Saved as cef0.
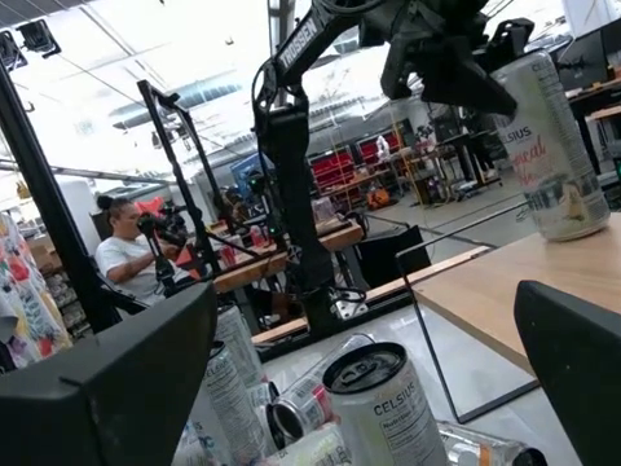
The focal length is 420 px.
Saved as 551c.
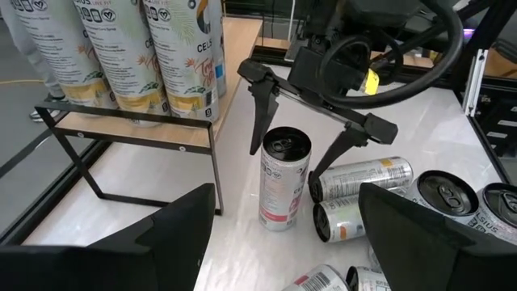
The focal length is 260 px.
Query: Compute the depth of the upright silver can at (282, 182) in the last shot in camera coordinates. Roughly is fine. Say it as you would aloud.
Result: Thirty centimetres
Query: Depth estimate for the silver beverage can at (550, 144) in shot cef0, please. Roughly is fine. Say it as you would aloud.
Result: Thirty-five centimetres
